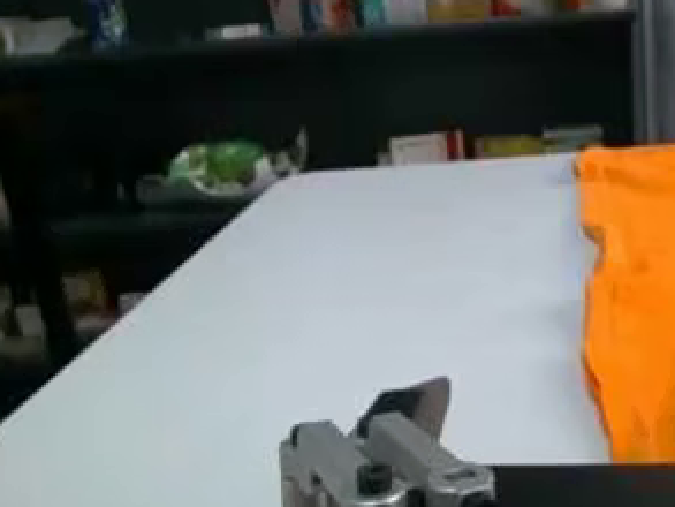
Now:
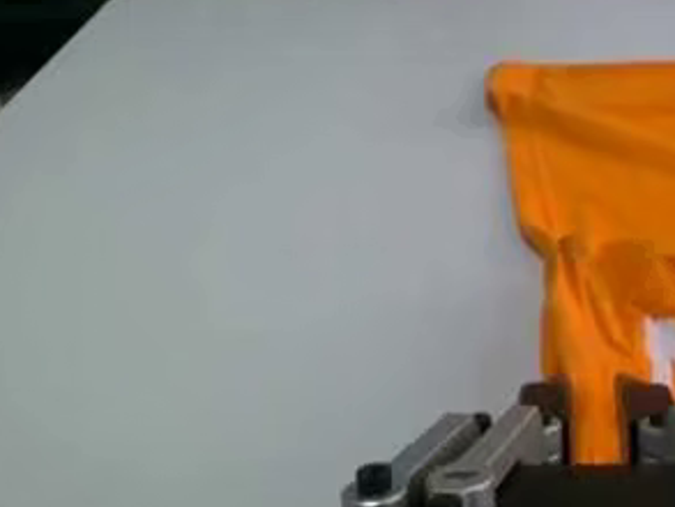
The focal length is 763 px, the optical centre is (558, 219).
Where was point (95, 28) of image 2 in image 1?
[254, 208]
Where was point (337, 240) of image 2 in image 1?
[476, 399]
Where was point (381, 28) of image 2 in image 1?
[522, 196]
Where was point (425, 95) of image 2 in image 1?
[568, 253]
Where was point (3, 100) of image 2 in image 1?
hidden
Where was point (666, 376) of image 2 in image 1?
out of view
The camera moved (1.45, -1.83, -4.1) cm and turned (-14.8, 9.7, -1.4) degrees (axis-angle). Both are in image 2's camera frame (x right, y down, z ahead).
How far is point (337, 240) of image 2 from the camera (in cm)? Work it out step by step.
In image 1: (476, 399)
Lens distortion: small
Corrected for the turn = (476, 399) rotated by (14.8, -9.7, 1.4) degrees = (343, 197)
Disparity in y = 197 − 240 = -43 px
Pixels from centre = 197 − 219 = -22 px
Depth = (focal length × move down − pixels from centre × move ahead) / disparity = (763 × (-1.83) − (-22) × (-4.1)) / (-43) = (-1396.29 − 90.2) / (-43) = -1486.49 / (-43) = 34.6 cm
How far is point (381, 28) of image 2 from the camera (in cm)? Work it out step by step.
In image 1: (522, 196)
Lens distortion: small
Corrected for the turn = (522, 196) rotated by (14.8, -9.7, 1.4) degrees = (388, -13)
Disparity in y = -13 − 28 = -41 px
Pixels from centre = -13 − 219 = -232 px
Depth = (focal length × move down − pixels from centre × move ahead) / disparity = (763 × (-1.83) − (-232) × (-4.1)) / (-41) = (-1396.29 − 951.2) / (-41) = -2347.49 / (-41) = 57.3 cm
